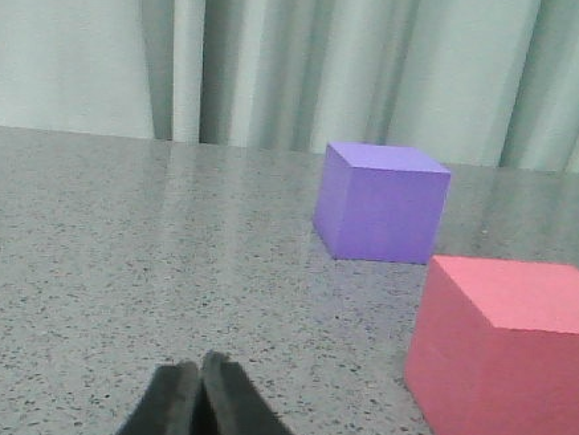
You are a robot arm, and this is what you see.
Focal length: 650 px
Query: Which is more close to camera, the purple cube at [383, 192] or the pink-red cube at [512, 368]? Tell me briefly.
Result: The pink-red cube, I think.
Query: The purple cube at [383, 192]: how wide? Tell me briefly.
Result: Approximately 7.9 cm.
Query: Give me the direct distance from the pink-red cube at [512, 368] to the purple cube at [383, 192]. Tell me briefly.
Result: They're about 18.4 cm apart.
